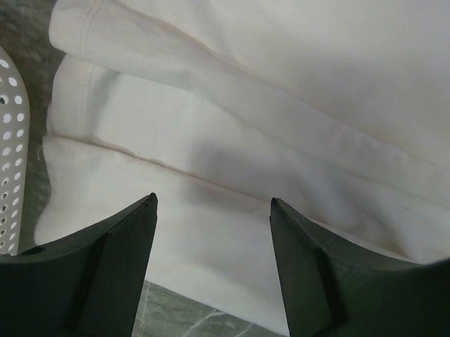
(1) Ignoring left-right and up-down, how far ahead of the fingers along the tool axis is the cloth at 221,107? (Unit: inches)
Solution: 2.3 in
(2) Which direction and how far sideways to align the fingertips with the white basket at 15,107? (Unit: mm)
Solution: 130 mm to the left
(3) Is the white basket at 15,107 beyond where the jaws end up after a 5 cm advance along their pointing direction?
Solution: Yes
